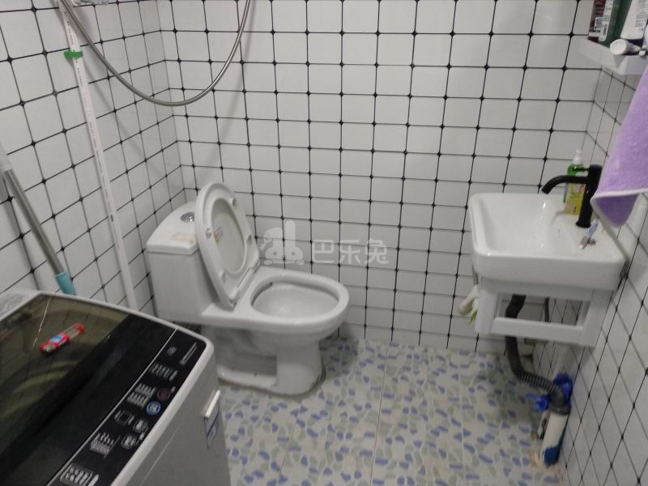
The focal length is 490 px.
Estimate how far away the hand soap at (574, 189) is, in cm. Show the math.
Opposite edges: (579, 150), (571, 214)
True span ~ 19.6 cm
Apparent span = sqrt((579 - 571)**2 + (214 - 150)**2) = 64 px
Depth = focal length * true span / apparent span = 490 * 19.6 / 64 = 150.1 cm
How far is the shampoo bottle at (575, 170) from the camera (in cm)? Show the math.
Opposite edges: (578, 149), (571, 214)
True span ~ 19.7 cm
Apparent span = sqrt((578 - 571)**2 + (214 - 149)**2) = 65 px
Depth = focal length * true span / apparent span = 490 * 19.7 / 65 = 148.5 cm
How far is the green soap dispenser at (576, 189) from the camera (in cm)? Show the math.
Opposite edges: (579, 150), (572, 215)
True span ~ 19.7 cm
Apparent span = sqrt((579 - 572)**2 + (215 - 150)**2) = 65 px
Depth = focal length * true span / apparent span = 490 * 19.7 / 65 = 148.5 cm
